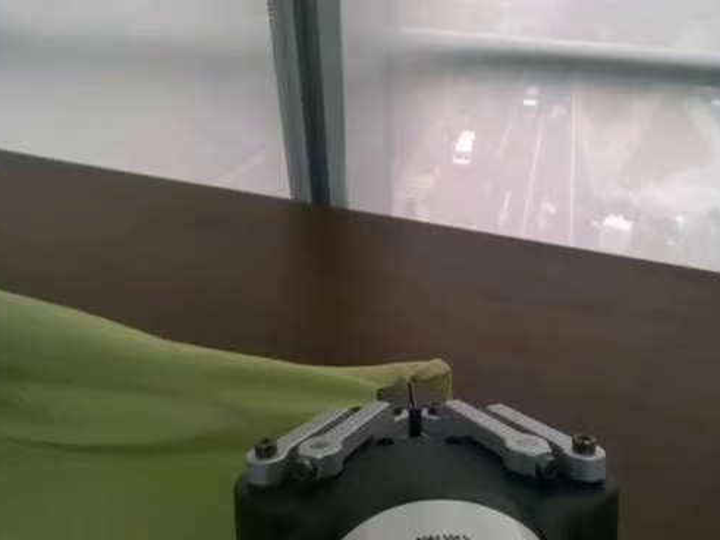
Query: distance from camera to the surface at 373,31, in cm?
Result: The surface at 373,31 sits about 64 cm away.
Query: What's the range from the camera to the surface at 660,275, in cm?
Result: I'd say 47 cm.
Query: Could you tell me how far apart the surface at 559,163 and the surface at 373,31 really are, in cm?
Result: ~31 cm
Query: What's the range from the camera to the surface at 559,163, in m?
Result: I'd estimate 0.64 m.
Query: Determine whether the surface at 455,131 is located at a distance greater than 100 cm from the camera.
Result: Nope.
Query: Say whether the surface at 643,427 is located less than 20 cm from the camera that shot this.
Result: Nope.
